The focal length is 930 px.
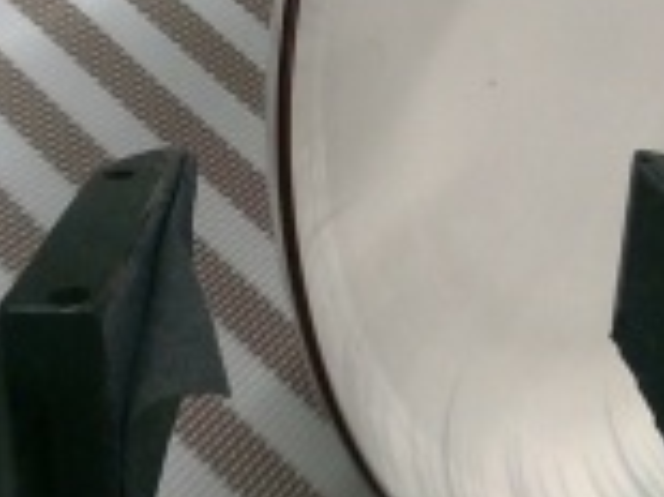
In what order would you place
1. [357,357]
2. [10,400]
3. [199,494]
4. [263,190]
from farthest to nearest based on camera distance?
[263,190] → [199,494] → [357,357] → [10,400]

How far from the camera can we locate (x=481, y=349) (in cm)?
16.9

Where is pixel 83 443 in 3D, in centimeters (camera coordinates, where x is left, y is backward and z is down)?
(1.9, -7.3, 1.5)

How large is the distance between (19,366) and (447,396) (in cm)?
9.9

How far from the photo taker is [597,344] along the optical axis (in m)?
0.190

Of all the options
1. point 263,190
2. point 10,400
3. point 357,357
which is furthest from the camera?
point 263,190

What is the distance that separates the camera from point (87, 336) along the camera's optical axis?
0.070 metres

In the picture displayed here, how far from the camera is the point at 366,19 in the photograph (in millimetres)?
140

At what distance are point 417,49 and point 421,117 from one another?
0.012 meters

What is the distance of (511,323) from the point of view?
0.578 feet

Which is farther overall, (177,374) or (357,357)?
(357,357)

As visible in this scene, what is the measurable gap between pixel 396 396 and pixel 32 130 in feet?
0.330

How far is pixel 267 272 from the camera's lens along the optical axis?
7.70 inches

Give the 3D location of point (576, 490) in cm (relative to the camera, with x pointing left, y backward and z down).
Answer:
(-4.4, -17.2, 4.4)

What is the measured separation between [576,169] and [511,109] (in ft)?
0.082

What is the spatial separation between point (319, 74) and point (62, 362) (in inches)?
2.90

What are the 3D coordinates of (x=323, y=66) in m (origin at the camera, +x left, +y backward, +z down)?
(0.001, -0.133, -0.026)

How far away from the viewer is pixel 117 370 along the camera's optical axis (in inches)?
2.96

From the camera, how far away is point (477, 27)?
16.4 cm

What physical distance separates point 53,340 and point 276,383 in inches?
4.62

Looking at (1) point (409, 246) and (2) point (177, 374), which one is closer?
(2) point (177, 374)

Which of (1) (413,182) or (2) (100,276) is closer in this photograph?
(2) (100,276)

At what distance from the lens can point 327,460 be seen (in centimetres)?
18.0
